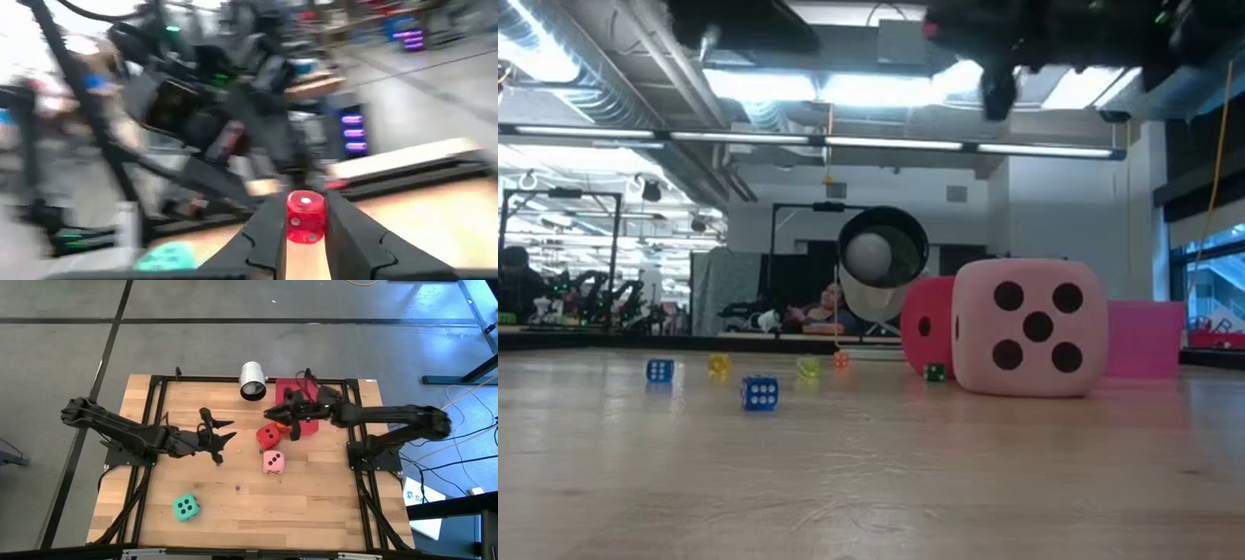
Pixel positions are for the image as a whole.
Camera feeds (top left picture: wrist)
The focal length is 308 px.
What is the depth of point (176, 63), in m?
0.263
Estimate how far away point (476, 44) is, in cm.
488.7
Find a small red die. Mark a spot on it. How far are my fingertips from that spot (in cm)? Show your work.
Where the fingertips would meet: at (307, 207), depth ≈ 10.9 cm
Small red die: at (306, 216), depth ≈ 9.9 cm
Forward = object depth - fingertip depth = 9.9 - 10.9 = -1.0 cm
Right of the fingertips ≈ -0.1 cm
Down from the fingertips ≈ 0.1 cm
Distance = sqrt(forward^2 + right^2 + down^2) = sqrt((-1.0)^2 + (-0.1)^2 + 0.1^2) = 1.0 cm
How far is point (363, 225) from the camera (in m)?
0.079
